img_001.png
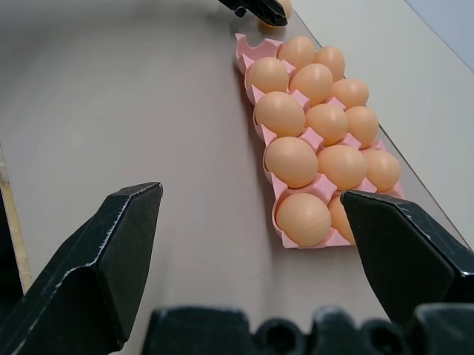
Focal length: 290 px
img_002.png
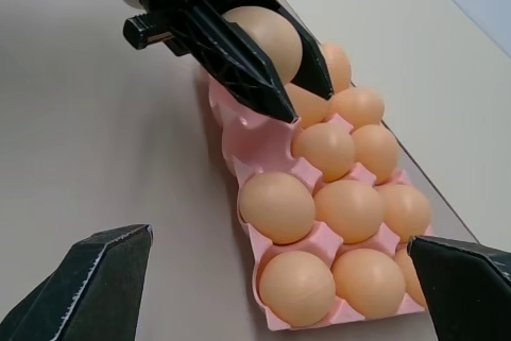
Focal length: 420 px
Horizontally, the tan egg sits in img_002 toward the right.
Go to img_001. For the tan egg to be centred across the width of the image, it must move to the left.
